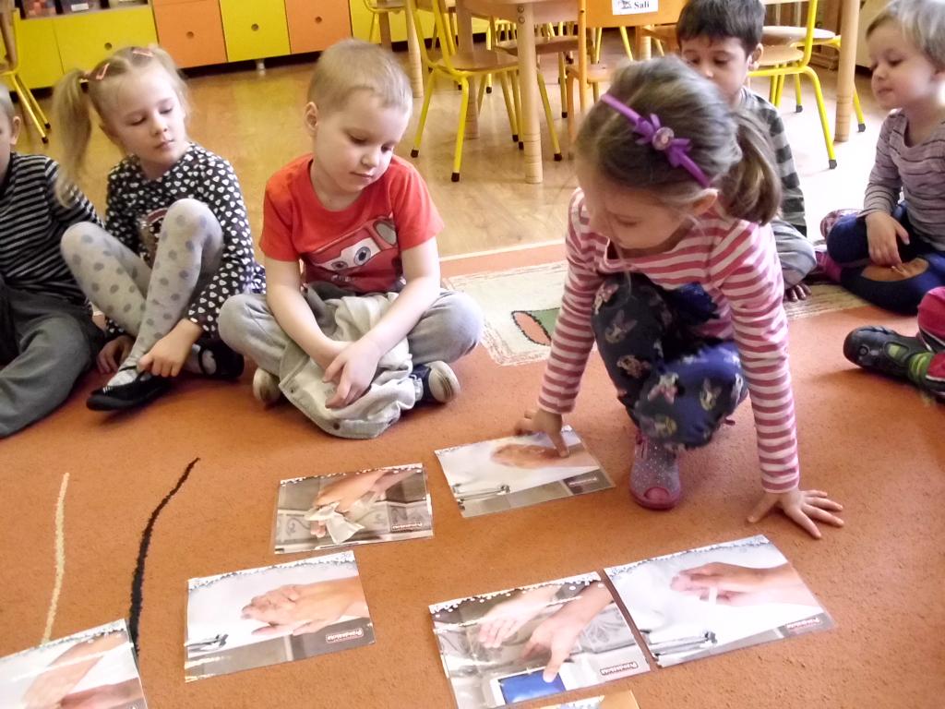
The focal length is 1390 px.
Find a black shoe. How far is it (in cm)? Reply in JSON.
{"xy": [128, 393], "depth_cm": 252.1}
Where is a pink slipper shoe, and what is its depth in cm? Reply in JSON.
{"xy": [655, 475], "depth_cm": 213.3}
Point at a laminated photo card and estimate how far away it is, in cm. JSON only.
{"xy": [717, 599], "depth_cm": 193.4}
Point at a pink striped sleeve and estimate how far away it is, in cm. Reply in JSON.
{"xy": [761, 345], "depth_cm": 199.0}
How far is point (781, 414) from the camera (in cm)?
202.0
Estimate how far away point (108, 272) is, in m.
2.64
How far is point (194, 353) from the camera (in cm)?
264.0
